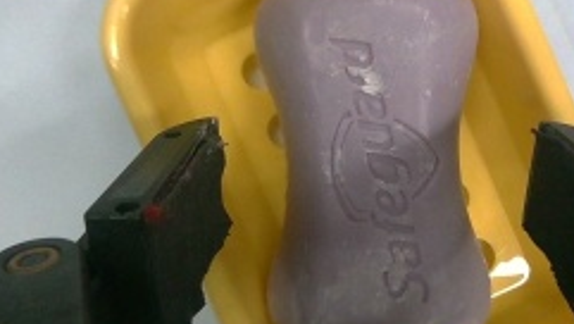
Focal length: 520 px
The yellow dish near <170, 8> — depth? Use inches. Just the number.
4.8

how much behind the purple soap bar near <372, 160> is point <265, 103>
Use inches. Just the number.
1.2

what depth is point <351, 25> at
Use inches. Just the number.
4.1

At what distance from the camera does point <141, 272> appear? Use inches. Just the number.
2.8

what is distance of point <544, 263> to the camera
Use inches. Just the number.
5.1

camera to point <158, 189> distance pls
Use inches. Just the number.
3.0

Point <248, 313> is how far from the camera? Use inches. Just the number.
4.7

